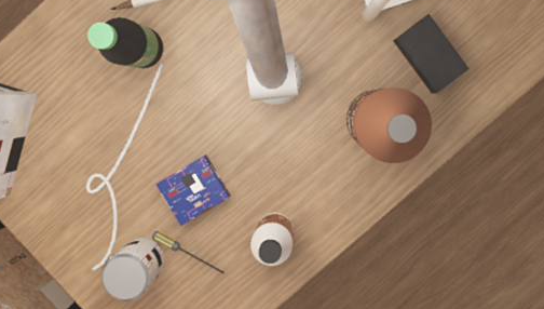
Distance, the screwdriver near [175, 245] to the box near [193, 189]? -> 0.092 meters.
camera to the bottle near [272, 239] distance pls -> 0.999 meters.
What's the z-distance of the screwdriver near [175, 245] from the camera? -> 1.137 meters.
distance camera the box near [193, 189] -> 1.114 meters.
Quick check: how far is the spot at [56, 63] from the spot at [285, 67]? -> 0.384 meters.
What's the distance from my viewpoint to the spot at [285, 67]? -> 0.950 meters.
